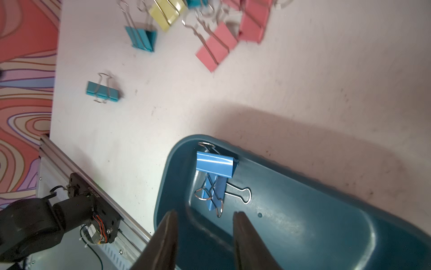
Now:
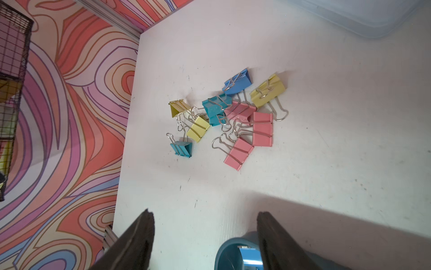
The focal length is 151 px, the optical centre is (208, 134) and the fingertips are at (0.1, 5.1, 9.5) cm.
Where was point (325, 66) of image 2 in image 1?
out of view
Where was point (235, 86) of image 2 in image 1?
out of view
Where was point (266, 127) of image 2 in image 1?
[260, 13]
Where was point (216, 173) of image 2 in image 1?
[184, 76]
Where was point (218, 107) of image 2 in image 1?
out of view
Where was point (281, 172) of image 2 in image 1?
[262, 77]
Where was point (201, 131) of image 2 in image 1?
[171, 14]
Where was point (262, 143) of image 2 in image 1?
[250, 37]
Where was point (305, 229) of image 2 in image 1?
[270, 140]
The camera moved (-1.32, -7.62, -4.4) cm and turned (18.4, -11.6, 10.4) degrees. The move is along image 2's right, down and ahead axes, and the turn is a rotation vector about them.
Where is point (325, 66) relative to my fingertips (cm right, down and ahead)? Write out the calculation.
Same point in image 1: out of view, so can't triangulate
Depth by eye ≈ 22.0 cm
Right of the camera ≈ 17.1 cm
Down from the camera ≈ -9.4 cm
From the fingertips = (right, down, depth) - fingertips = (17.1, -9.4, 22.0) - (0.1, 5.1, 9.5) = (17.0, -14.5, 12.5) cm
Between the fingers? no
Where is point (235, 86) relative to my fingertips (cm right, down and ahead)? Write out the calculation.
Same point in image 1: out of view, so can't triangulate
Depth by eye ≈ 28.8 cm
Right of the camera ≈ 5.1 cm
Down from the camera ≈ -8.6 cm
From the fingertips = (right, down, depth) - fingertips = (5.1, -8.6, 28.8) - (0.1, 5.1, 9.5) = (5.0, -13.7, 19.3) cm
Between the fingers? no
